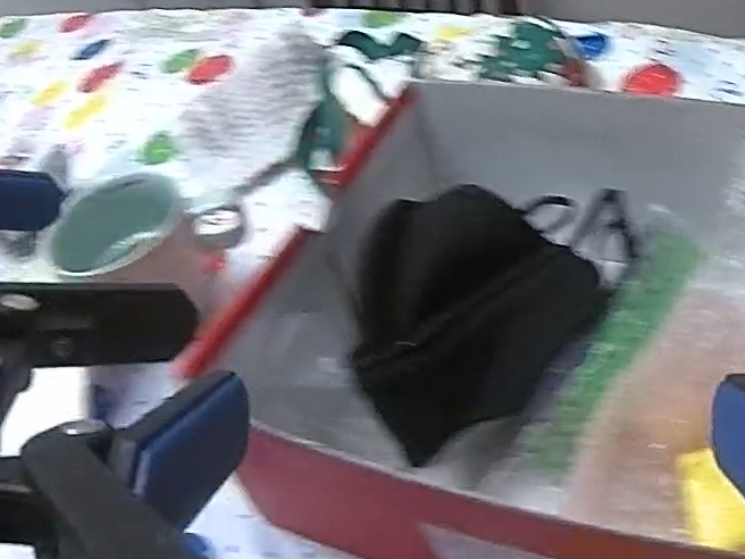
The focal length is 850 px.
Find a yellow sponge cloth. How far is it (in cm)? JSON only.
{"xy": [719, 517], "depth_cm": 26.7}
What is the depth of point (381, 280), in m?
0.347
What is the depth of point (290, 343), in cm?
35.0
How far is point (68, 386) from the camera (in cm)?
42.4
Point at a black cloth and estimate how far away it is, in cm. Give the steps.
Pixel: (467, 302)
Opposite edges: (363, 252), (534, 391)
Size in the image = sqrt((534 - 363)**2 + (391 - 252)**2) = 220 px
Actual size ~ 9.2 cm
Distance = focal length * actual size / size in the image = 850 * 9.2 / 220 = 35.5 cm
